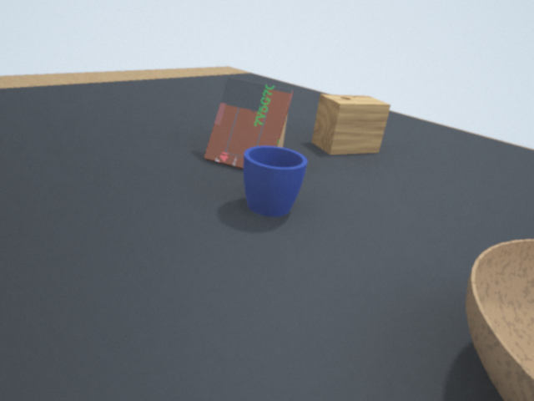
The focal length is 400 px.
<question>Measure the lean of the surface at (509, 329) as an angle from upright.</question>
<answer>approx. 54°</answer>
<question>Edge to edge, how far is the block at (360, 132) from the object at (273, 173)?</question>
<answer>approx. 13.3 cm</answer>
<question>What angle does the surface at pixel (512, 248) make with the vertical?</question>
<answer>approx. 3°</answer>
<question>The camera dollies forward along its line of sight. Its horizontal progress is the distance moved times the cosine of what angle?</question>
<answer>approx. 26°</answer>
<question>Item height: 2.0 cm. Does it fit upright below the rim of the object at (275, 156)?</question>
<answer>yes</answer>
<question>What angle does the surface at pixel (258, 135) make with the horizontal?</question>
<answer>approx. 59°</answer>
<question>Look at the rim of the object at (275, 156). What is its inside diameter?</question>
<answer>approx. 4.0 cm</answer>
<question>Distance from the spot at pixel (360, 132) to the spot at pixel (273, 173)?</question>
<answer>approx. 20.5 cm</answer>
